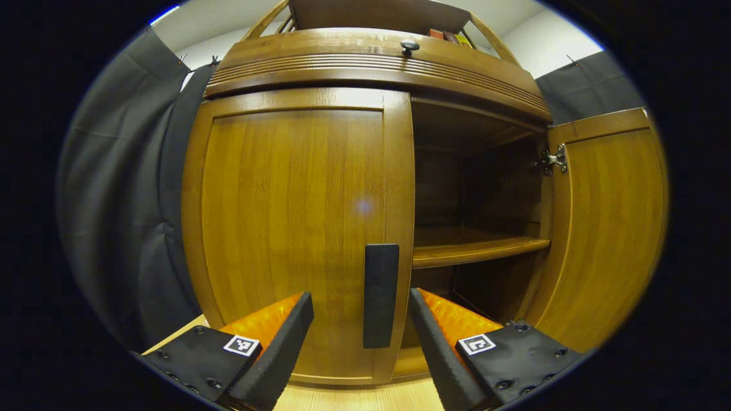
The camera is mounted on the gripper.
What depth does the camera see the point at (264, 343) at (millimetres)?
It's 70 millimetres away.
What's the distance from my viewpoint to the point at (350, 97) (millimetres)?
205 millimetres, roughly.
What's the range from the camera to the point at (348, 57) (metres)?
I'd say 0.20 metres.
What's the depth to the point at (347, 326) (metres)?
That's 0.21 metres.
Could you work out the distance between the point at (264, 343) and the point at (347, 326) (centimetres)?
approx 17 centimetres
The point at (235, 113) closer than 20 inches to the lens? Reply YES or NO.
YES
